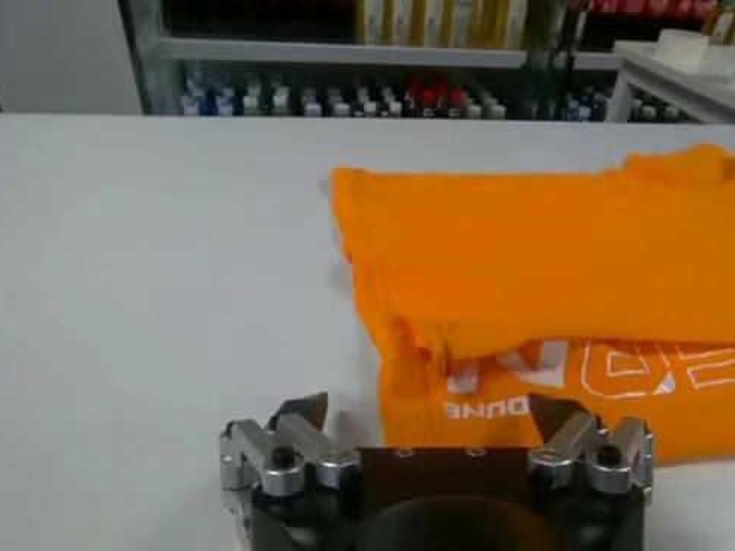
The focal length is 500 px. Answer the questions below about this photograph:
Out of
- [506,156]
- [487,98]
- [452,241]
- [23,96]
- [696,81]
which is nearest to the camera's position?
[452,241]

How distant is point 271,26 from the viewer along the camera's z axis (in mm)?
1152

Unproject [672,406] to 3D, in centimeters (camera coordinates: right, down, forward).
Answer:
(16.0, 6.8, 24.6)

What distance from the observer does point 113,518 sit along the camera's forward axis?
0.662 ft

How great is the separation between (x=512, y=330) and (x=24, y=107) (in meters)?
1.915

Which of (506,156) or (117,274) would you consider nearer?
(117,274)

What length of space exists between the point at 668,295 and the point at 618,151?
0.887ft

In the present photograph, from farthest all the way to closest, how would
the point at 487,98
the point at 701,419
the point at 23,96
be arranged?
the point at 23,96
the point at 487,98
the point at 701,419

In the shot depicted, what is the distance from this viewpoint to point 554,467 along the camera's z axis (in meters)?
0.155

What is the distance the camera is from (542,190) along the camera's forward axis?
44.3 cm

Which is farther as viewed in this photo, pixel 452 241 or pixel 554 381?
pixel 452 241

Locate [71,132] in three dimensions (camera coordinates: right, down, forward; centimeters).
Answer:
(-28.8, -13.9, 50.1)

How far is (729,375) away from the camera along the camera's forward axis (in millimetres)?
266

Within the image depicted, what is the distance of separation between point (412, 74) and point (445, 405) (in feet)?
4.350

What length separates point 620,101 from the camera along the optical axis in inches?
45.47

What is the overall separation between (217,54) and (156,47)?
0.129 metres

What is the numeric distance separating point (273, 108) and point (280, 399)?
3.624ft

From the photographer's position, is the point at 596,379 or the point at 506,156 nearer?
the point at 596,379

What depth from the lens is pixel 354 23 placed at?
3.862ft

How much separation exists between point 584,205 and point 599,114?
45.38 inches

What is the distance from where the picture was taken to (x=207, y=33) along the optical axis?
1127mm

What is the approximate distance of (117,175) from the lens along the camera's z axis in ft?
1.423

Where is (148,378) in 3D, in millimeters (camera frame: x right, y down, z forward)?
(-112, 53, 259)
